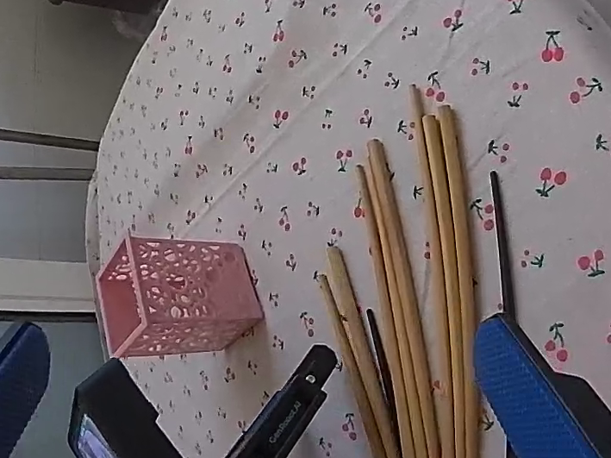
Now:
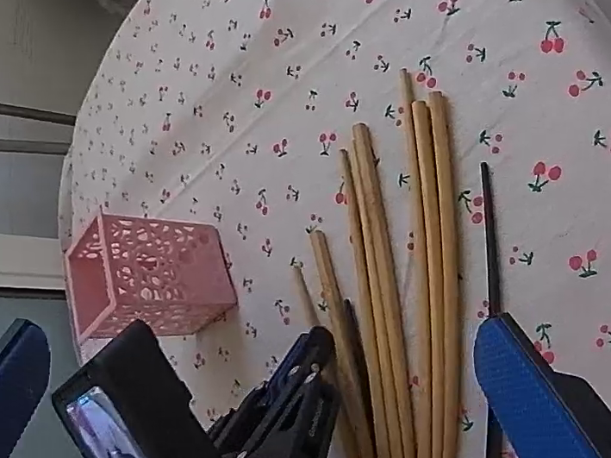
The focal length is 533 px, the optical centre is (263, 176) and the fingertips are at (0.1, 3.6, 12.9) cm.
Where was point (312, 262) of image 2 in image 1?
[332, 274]
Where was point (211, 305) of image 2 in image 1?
[239, 321]
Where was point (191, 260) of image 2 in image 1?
[218, 278]
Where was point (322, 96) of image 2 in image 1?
[337, 114]
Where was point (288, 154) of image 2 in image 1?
[307, 172]
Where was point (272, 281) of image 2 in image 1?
[297, 295]
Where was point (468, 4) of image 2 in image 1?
[471, 19]
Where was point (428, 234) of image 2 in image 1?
[443, 242]
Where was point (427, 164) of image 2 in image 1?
[439, 175]
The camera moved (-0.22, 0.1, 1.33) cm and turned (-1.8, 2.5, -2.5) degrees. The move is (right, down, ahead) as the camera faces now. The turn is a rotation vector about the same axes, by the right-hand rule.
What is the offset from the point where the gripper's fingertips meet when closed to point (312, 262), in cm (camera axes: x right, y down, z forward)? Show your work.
In image 1: (332, 274)
Lens distortion: small
Without the rotation = (332, 274) rotated by (1.8, -2.5, 2.5) degrees = (304, 259)
Shift in x = 304 - 312 = -8 px, too small to triangulate
Depth ≈ 32.9 cm
Right of the camera = (x - centre x) × depth / focal length = (312 - 263) × 32.9 / 533 = 3.0 cm
Down from the camera = (y - centre y) × depth / focal length = (262 - 176) × 32.9 / 533 = 5.3 cm
Offset = (right, down, depth) - fingertips = (3.0, 5.3, 32.9) - (0.1, 3.6, 12.9) = (2.9, 1.7, 20.0) cm
If I closed now, would that point be between the fingertips? no
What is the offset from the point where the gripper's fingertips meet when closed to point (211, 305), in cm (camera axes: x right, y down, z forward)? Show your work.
In image 1: (239, 321)
Lens distortion: small
Without the rotation = (239, 321) rotated by (1.8, -2.5, 2.5) degrees = (210, 302)
Shift in y = 302 - 305 = -3 px, too small to triangulate
Depth ≈ 37.1 cm
Right of the camera ≈ -3.7 cm
Down from the camera ≈ 9.2 cm
Offset = (right, down, depth) - fingertips = (-3.7, 9.2, 37.1) - (0.1, 3.6, 12.9) = (-3.8, 5.6, 24.2) cm
If I closed now, would that point be between the fingertips? no
